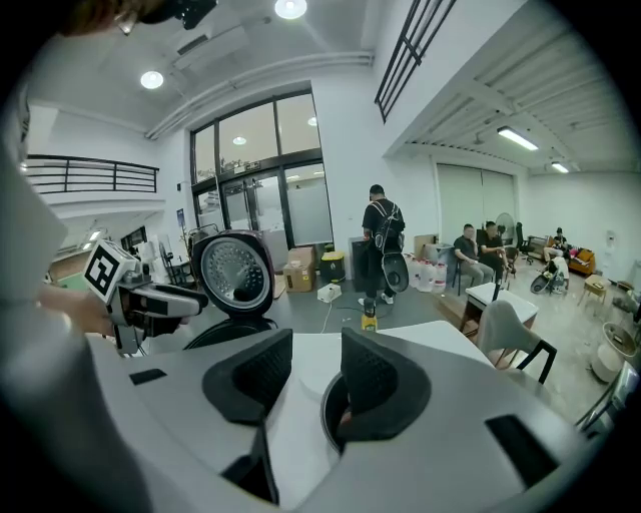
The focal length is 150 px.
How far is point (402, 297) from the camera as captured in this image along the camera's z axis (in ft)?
6.918

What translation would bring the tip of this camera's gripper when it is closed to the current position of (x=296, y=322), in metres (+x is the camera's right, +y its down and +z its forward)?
(-0.261, 0.841, 1.759)

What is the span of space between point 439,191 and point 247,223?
14.014 feet

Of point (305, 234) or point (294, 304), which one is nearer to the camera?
point (294, 304)

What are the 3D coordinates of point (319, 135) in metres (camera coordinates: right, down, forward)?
(0.050, -2.388, 2.616)

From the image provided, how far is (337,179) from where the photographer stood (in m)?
2.792

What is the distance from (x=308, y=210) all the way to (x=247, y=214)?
1444 millimetres

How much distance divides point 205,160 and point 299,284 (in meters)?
3.994

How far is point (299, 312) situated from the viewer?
6.828 ft

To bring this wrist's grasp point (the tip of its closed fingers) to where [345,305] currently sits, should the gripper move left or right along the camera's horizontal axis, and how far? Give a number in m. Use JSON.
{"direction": "right", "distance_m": 0.401}

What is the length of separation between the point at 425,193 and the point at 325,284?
9.018ft

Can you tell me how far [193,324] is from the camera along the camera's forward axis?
1.883 metres

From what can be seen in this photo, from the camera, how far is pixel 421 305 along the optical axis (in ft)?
6.028

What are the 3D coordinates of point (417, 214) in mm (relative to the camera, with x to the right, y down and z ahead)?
(2018, -784, 2699)

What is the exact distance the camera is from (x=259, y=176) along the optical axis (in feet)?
10.103

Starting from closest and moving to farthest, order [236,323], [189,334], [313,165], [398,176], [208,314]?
1. [236,323]
2. [189,334]
3. [208,314]
4. [398,176]
5. [313,165]

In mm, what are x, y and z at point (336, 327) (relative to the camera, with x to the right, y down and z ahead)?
(218, 871, 1680)

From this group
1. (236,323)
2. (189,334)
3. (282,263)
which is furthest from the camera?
(282,263)

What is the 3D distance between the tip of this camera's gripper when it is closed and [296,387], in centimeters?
44.2

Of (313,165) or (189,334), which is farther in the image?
(313,165)

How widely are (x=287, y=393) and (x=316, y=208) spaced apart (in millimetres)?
3134

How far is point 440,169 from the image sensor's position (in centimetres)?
245.1

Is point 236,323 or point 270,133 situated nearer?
point 236,323

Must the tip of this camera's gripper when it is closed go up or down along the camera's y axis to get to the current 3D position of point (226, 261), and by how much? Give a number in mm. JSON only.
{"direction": "up", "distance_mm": 31}

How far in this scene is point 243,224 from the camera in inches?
132.54

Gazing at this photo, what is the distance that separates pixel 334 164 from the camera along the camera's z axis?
8.959 feet

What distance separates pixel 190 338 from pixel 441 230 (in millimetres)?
4806
